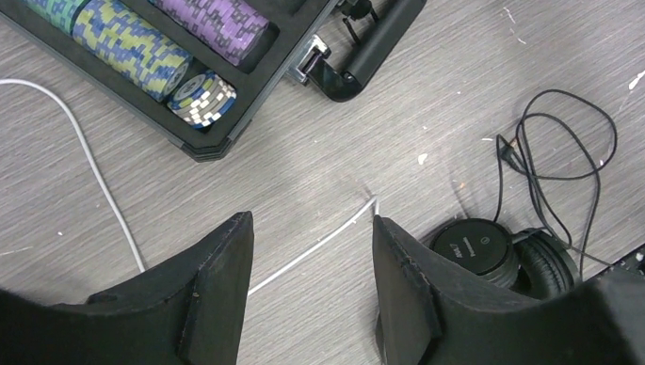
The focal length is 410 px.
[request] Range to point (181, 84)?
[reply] Roughly 11 inches.
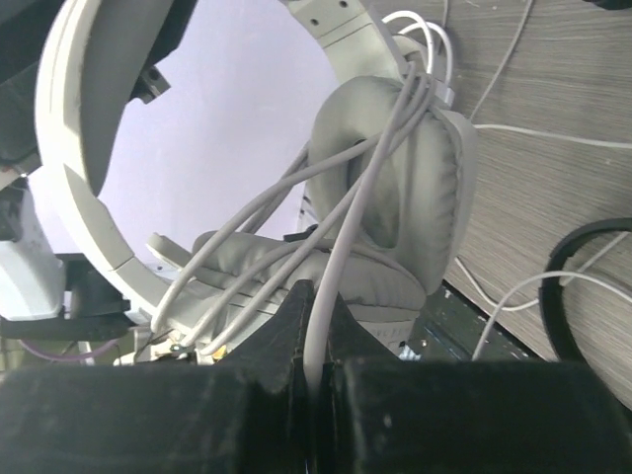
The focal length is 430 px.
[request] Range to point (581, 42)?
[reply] Roughly 14 inches.
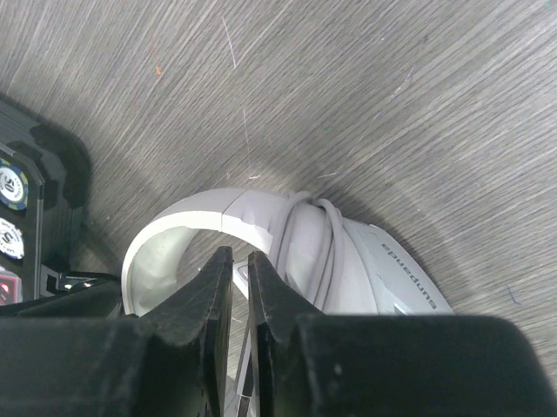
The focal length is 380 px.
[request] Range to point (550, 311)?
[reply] Roughly 9 inches.
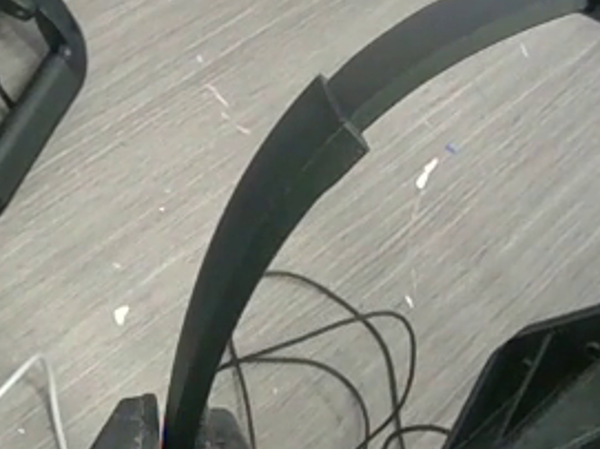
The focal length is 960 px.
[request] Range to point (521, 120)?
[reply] Roughly 27 inches.
